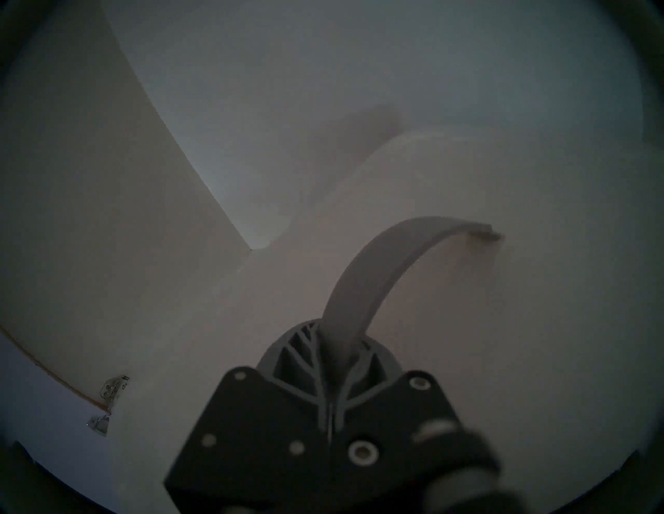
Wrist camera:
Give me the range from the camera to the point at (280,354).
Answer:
9.5 centimetres.
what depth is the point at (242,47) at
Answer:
37.8 centimetres.
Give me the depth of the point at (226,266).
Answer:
65.8 centimetres.
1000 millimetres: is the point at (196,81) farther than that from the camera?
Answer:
No.
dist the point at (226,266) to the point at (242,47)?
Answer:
49.3 centimetres.
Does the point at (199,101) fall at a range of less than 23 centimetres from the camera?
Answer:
No.
